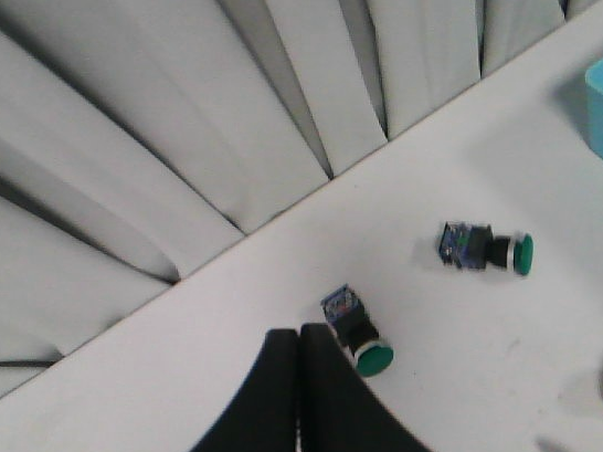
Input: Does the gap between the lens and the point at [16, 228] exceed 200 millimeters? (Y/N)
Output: Y
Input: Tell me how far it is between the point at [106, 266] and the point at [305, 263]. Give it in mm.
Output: Somewhere around 200 millimeters.
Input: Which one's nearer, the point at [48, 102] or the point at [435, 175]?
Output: The point at [48, 102] is nearer the lens.
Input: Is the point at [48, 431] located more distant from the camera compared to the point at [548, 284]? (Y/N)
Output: Y
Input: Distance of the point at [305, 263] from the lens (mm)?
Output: The depth is 585 millimeters.
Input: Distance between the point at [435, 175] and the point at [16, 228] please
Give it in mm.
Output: About 399 millimeters, straight-line.
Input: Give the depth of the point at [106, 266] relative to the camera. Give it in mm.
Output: Its depth is about 532 millimeters.
